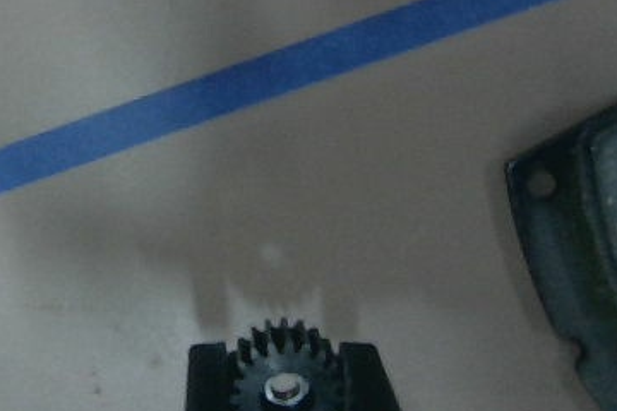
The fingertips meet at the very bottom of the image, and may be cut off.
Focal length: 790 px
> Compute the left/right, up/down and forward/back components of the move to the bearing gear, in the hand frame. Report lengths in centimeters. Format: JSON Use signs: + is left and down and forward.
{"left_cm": 0.0, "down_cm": -0.4, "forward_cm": -0.6}
